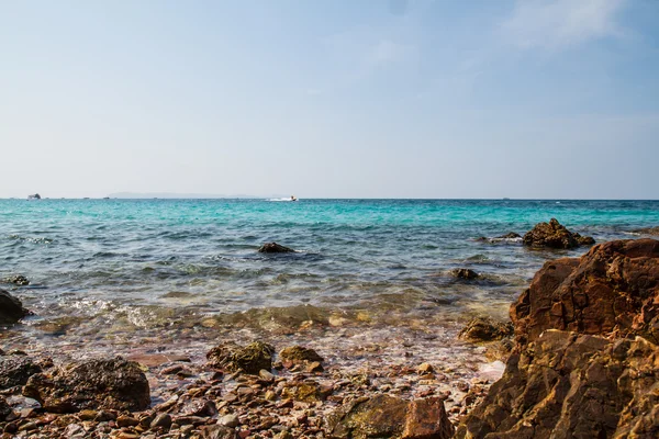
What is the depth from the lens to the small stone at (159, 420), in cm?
420.7
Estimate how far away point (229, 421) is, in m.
4.211
